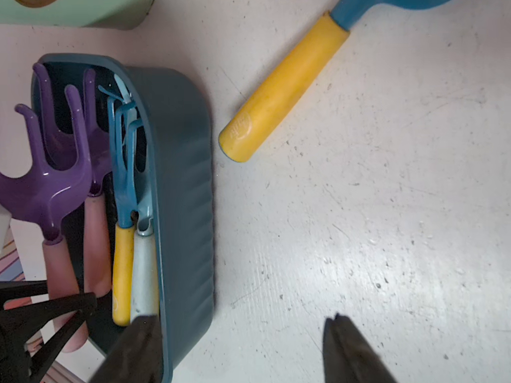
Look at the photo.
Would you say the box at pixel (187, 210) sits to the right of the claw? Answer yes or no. No
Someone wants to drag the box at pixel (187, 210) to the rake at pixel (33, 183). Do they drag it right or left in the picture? Left
